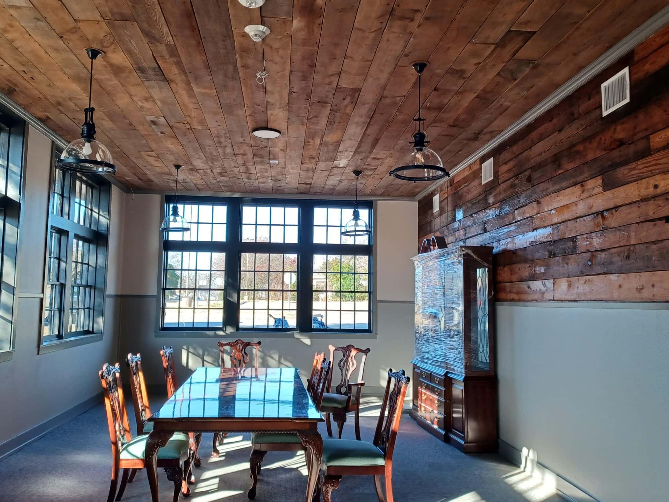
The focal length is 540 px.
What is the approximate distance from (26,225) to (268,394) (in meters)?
2.91

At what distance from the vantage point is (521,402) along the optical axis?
15.6ft

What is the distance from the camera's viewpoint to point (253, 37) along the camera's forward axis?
128 inches

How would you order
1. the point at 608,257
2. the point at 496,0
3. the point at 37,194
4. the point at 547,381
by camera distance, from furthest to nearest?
the point at 37,194 → the point at 547,381 → the point at 608,257 → the point at 496,0

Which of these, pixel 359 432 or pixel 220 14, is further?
pixel 359 432

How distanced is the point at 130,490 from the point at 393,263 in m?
5.21

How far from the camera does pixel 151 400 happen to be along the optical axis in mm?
7430

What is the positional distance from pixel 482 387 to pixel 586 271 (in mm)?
1822

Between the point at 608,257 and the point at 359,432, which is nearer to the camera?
the point at 608,257

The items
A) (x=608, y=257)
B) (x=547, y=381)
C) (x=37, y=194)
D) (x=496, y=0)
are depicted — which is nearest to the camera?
(x=496, y=0)

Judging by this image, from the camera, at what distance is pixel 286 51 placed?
3500 millimetres

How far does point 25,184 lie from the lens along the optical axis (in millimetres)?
4960

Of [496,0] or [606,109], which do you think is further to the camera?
[606,109]

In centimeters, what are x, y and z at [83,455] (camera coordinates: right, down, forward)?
(-225, 183, 487)

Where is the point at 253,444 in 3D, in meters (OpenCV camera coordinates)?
(-0.58, 1.38, 3.88)

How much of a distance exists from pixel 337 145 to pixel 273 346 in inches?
142

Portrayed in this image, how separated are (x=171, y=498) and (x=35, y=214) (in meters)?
3.07

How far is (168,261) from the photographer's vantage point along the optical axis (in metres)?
8.25

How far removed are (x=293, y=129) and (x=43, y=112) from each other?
2.25 meters

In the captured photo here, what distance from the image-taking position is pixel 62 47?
350 cm

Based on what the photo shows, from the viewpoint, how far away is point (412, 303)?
829 centimetres

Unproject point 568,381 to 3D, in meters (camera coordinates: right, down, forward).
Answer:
(1.73, 0.96, 4.05)

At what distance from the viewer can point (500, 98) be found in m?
4.29
